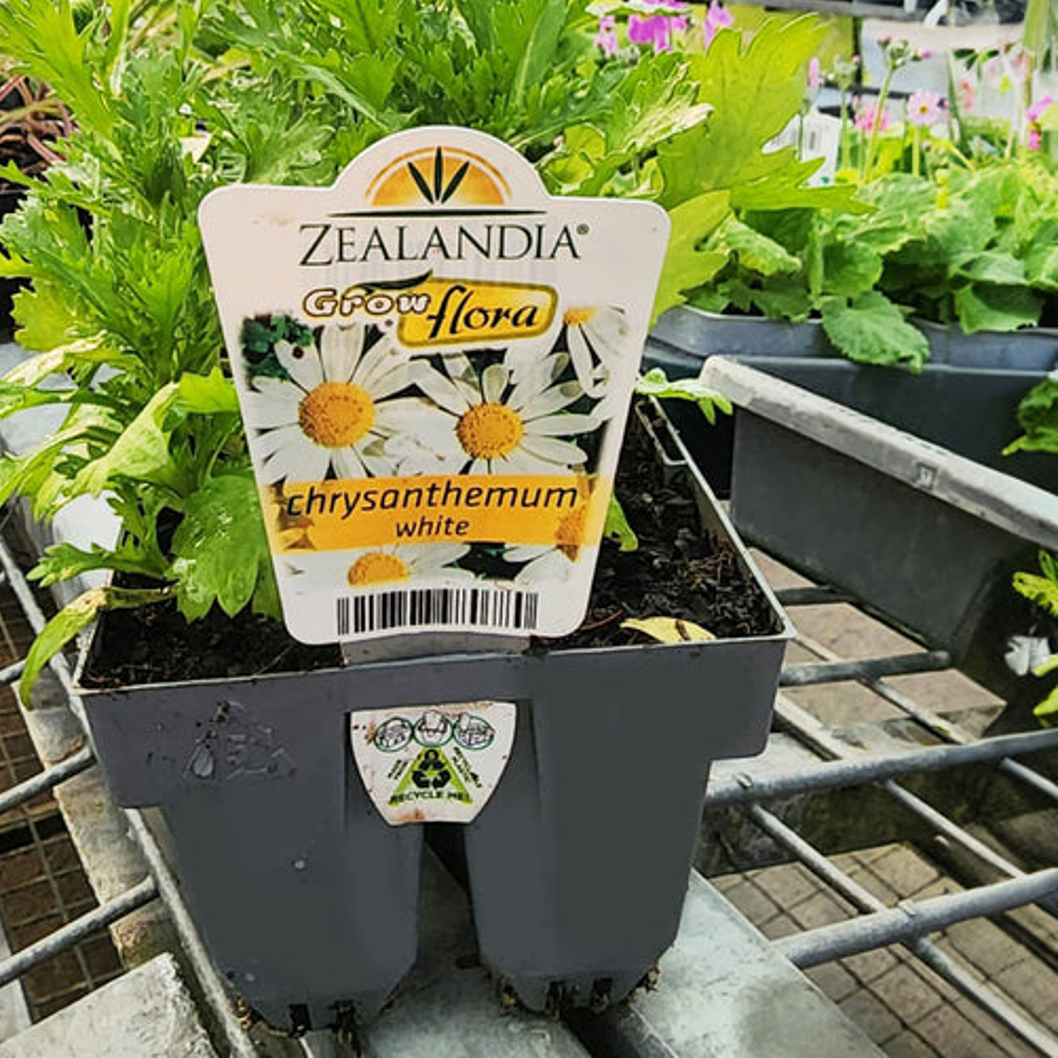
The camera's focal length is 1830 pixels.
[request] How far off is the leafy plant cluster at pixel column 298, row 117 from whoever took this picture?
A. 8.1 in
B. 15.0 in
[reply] B. 15.0 in
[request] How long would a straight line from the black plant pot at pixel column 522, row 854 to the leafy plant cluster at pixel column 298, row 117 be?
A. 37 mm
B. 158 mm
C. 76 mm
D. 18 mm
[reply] B. 158 mm
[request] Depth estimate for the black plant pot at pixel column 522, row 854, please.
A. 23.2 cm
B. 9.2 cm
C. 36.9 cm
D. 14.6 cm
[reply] C. 36.9 cm
